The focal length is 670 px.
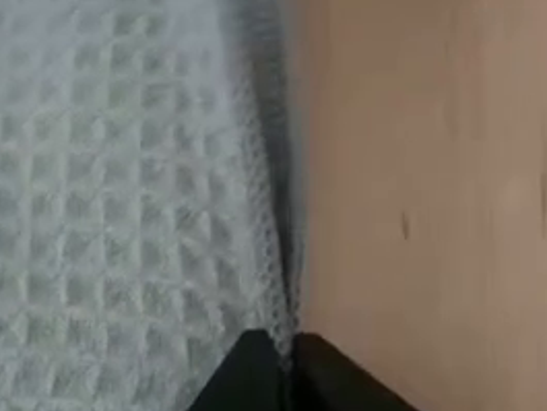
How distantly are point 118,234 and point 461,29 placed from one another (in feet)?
0.24

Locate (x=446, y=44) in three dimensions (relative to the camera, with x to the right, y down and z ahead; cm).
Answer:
(3.1, -2.9, 12.8)

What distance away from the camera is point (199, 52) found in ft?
0.41

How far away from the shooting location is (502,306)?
112 mm

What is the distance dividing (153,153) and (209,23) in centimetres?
2.8

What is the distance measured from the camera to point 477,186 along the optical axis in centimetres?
11.9

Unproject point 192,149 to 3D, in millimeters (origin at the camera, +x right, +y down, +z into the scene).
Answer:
(-15, -10, 119)

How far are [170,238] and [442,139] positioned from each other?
2.00 inches

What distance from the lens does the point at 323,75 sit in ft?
0.41

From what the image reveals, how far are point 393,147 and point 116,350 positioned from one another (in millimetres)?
59

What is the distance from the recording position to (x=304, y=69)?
12.5 cm

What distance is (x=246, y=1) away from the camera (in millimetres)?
131

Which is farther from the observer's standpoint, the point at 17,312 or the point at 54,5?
the point at 54,5

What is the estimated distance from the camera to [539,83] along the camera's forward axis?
0.411 feet

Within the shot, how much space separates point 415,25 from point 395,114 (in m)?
0.02

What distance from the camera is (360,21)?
0.13m

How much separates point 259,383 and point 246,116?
0.06 m

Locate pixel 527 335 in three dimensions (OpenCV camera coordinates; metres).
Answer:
(0.041, 0.021, 0.111)

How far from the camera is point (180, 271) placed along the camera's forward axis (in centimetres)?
11.1
